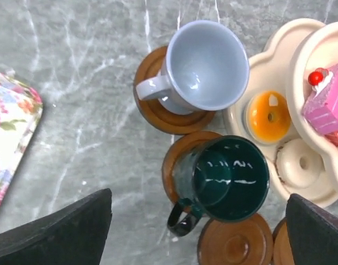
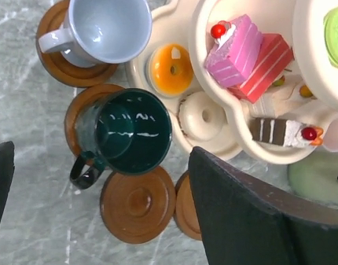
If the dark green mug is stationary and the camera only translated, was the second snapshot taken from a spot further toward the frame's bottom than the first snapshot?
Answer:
yes
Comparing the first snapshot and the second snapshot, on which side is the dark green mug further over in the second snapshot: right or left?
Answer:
left
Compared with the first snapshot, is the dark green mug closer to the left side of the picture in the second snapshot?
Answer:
yes
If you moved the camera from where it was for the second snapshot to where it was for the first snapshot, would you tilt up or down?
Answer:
up
